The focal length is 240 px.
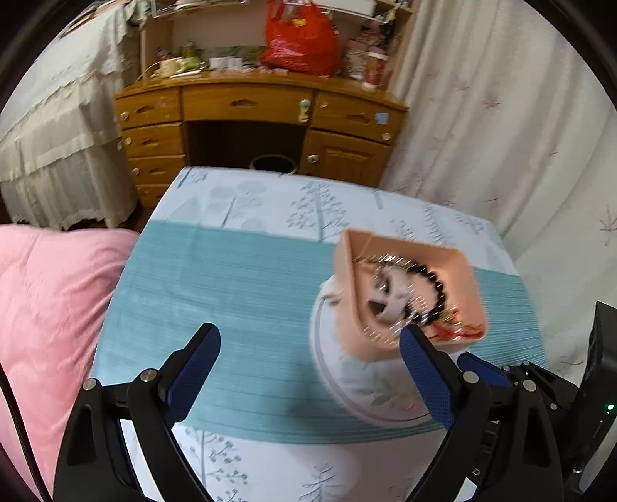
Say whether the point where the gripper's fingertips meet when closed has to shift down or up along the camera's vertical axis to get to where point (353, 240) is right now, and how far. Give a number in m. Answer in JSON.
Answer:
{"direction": "up", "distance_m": 0.059}

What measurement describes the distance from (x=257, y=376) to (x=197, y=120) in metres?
0.909

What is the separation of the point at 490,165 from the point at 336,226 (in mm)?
488

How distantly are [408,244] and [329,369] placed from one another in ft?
0.551

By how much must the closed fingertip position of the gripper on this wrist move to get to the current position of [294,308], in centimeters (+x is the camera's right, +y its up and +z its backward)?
(-1.3, -1.3, -11.0)

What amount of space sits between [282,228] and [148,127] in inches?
34.91

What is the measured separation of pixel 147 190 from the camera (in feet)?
3.126

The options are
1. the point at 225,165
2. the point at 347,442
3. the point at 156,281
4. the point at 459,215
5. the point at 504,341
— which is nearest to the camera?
the point at 347,442

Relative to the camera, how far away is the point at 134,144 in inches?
29.01

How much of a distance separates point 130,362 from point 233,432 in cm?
12.2

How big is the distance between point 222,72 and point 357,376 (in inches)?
40.11

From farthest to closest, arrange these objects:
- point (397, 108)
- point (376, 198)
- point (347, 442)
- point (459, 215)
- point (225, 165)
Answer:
point (225, 165), point (397, 108), point (459, 215), point (376, 198), point (347, 442)

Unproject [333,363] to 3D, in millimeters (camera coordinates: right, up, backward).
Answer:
(25, -97, -212)

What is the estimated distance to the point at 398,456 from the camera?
15.8 centimetres

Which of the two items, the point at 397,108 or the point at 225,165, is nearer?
the point at 397,108

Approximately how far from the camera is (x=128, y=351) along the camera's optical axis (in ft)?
0.580

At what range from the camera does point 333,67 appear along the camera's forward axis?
29.60 inches

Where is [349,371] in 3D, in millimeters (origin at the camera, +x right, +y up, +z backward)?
(40, -105, -209)

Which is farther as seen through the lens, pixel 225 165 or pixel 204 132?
pixel 225 165

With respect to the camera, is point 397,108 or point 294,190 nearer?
point 294,190

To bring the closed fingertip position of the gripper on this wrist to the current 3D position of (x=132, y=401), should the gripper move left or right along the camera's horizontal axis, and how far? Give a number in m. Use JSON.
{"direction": "left", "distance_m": 0.056}

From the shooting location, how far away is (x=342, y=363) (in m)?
0.212

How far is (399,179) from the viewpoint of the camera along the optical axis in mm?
813

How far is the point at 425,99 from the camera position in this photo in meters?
0.594

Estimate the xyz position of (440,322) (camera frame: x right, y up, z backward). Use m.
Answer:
(0.157, -0.071, -0.243)

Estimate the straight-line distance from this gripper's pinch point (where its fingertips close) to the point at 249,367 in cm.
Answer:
10.5

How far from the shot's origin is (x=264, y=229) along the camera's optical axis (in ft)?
0.976
